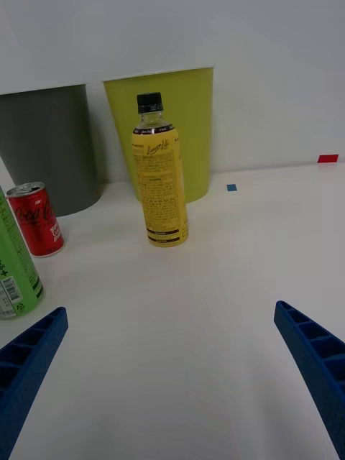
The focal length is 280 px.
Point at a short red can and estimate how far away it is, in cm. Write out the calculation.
Location: (35, 219)
Edge pixels: (22, 184), (51, 254)
Apparent size = sqrt((51 - 22)^2 + (254 - 184)^2) = 76 px
Real size ≈ 11.3 cm
Distance from the camera = focal length * real size / apparent size = 280 * 11.3 / 76 = 41.6 cm
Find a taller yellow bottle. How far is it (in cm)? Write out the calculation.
Location: (158, 175)
Edge pixels: (150, 102), (168, 246)
Apparent size = sqrt((168 - 150)^2 + (246 - 102)^2) = 145 px
Real size ≈ 19.5 cm
Distance from the camera = focal length * real size / apparent size = 280 * 19.5 / 145 = 37.7 cm
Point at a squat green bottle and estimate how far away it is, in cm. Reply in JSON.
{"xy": [15, 261], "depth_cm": 29.8}
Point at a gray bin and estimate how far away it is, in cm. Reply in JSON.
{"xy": [47, 148], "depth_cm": 48.7}
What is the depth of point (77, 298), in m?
0.338
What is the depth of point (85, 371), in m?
0.253
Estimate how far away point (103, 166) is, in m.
0.684
